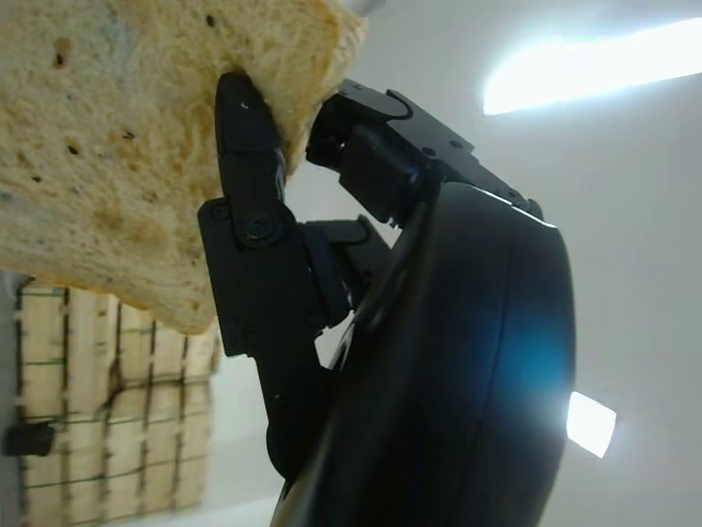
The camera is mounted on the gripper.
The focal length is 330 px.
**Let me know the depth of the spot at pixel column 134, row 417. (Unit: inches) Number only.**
119.1

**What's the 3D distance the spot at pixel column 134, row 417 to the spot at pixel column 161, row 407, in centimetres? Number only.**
23.4

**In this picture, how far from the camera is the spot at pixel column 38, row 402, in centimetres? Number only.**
270.2

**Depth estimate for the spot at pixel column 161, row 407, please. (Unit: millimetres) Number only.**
3112

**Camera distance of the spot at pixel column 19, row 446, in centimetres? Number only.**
253.6

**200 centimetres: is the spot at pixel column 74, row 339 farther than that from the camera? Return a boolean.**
true

